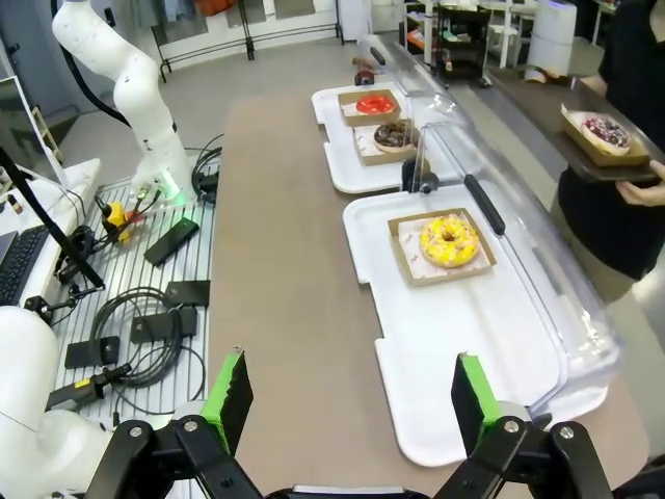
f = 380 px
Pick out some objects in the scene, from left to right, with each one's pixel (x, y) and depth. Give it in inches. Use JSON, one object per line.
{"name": "black computer keyboard", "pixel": [16, 267], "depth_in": 30.8}
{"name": "white plastic tray", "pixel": [348, 175], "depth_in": 29.2}
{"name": "brown cardboard box", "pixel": [349, 98], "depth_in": 37.0}
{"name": "brown cardboard box", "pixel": [360, 133], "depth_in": 32.7}
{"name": "red donut", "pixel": [369, 104], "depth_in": 34.6}
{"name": "clear plastic cover", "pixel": [389, 60], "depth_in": 29.0}
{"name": "chocolate donut", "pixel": [396, 136], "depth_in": 31.0}
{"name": "yellow donut", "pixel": [450, 241], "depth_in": 23.1}
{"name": "brown cardboard box", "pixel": [485, 260], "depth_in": 22.2}
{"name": "white plastic tray", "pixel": [503, 316], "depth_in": 20.0}
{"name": "clear plastic cover", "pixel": [586, 342], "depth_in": 11.5}

